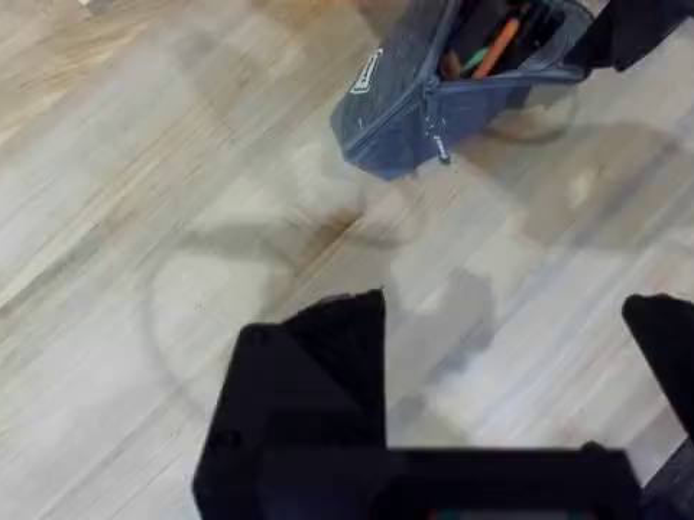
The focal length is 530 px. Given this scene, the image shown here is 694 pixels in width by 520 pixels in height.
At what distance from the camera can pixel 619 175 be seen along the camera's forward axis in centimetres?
47.1

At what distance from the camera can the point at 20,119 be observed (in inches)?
16.86

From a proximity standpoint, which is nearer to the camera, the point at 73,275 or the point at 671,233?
the point at 73,275

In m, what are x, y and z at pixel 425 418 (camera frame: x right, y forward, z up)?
(0.068, 0.447, -0.136)

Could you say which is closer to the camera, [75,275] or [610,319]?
[75,275]

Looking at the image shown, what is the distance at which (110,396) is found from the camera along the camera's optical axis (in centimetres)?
42.7

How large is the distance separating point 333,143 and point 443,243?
0.417ft

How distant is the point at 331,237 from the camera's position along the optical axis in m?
0.446

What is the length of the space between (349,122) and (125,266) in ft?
0.691

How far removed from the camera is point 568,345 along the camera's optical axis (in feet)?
1.511

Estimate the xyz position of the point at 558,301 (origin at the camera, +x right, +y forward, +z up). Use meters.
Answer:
(0.191, 0.461, -0.037)

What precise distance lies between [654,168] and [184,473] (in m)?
0.491

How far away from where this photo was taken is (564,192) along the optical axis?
1.528 feet

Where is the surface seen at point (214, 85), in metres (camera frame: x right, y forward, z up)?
(-0.107, 0.442, 0.143)

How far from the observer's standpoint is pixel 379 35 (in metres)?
0.455

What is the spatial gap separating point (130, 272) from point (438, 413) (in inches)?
10.98

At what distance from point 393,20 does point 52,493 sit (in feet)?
1.546

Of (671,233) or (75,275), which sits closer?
(75,275)

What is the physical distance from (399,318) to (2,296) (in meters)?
0.310

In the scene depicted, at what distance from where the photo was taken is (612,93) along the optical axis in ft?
1.552

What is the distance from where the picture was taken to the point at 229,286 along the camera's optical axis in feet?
1.436
